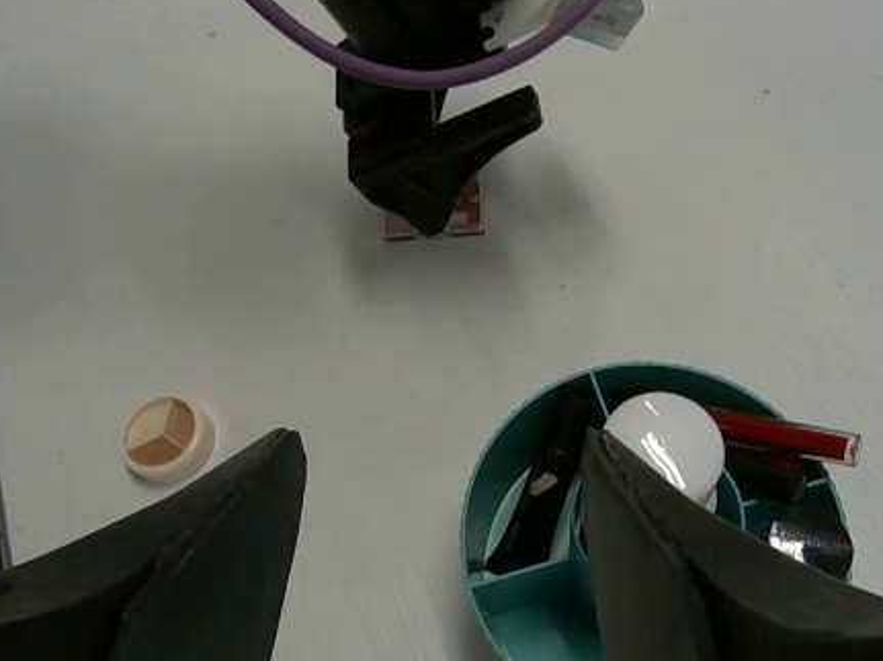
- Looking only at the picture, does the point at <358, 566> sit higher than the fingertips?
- No.
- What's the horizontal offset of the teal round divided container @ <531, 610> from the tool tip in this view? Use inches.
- Approximately 1.2in right.
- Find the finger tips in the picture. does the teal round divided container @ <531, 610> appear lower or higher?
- The teal round divided container @ <531, 610> is lower in the picture.
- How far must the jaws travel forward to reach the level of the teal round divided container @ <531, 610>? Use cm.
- The teal round divided container @ <531, 610>: 6.0cm.
